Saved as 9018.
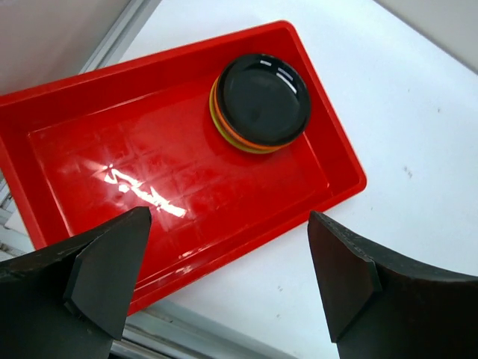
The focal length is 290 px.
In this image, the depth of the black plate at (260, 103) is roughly 43.8 cm.
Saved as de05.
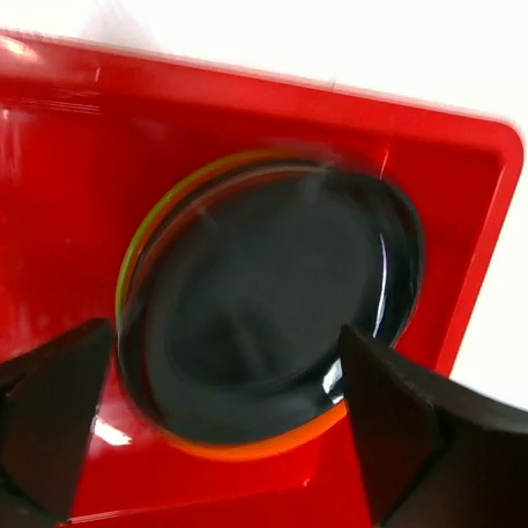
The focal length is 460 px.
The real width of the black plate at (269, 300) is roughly 14.7 cm.
